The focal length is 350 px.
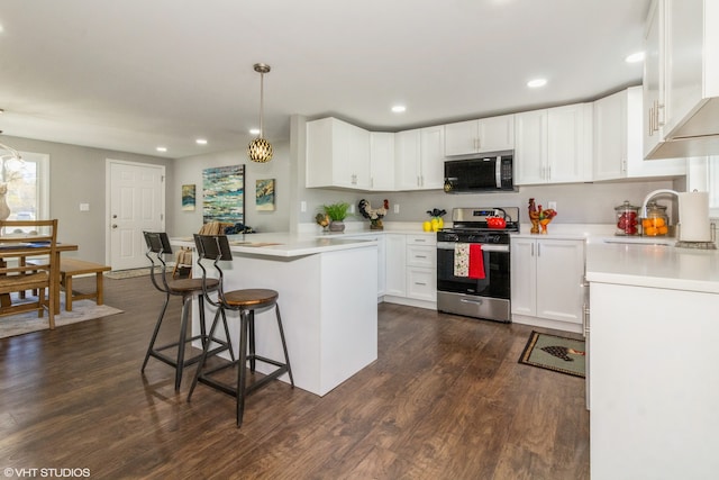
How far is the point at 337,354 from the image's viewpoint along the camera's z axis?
224cm

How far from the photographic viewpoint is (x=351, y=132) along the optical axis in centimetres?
409

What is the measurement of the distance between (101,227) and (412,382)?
20.4 feet

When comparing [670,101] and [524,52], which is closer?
[670,101]

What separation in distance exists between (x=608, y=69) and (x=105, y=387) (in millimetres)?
4191

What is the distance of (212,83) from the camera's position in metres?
3.08

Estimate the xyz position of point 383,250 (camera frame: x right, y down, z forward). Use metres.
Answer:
(0.30, 0.12, 4.32)

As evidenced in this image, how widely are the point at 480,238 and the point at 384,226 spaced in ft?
5.44

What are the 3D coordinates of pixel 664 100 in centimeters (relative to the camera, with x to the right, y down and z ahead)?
(126, -57, 144)

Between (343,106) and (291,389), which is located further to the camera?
(343,106)

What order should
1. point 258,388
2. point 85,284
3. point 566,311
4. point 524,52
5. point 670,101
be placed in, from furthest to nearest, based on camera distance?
point 85,284, point 566,311, point 524,52, point 258,388, point 670,101

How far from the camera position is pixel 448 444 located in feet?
5.45

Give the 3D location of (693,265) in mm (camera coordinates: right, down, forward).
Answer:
(1200, 93, 1257)

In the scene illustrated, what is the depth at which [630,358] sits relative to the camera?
1085mm

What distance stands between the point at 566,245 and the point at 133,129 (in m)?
5.41

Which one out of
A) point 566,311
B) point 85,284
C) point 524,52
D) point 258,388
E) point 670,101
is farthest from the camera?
point 85,284

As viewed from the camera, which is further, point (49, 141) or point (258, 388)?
point (49, 141)

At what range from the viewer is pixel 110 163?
613cm

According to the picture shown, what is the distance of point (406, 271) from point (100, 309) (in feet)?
11.4

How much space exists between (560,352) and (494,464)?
1.61 meters

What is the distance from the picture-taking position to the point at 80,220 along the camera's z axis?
5.78m

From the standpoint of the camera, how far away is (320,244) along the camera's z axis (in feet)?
7.13

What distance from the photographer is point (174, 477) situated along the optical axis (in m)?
1.44
